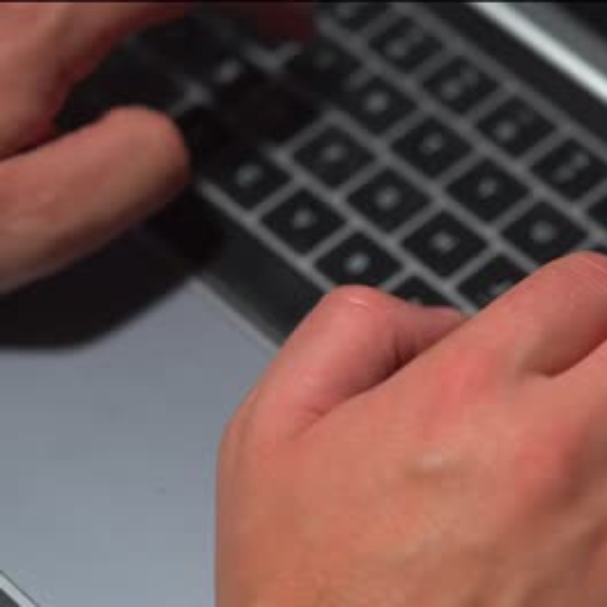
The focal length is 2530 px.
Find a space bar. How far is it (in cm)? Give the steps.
Location: (237, 265)
Endpoints: (168, 210), (302, 316)
Apparent span = √((302 − 168)² + (316 − 210)²) = 171 px
Physical span ≈ 4.7 cm
Distance = focal length × physical span ÷ apparent span = 2530 × 4.7 ÷ 171 = 69.5 cm
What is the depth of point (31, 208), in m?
0.65
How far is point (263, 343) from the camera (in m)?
0.69
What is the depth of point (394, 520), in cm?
58.0
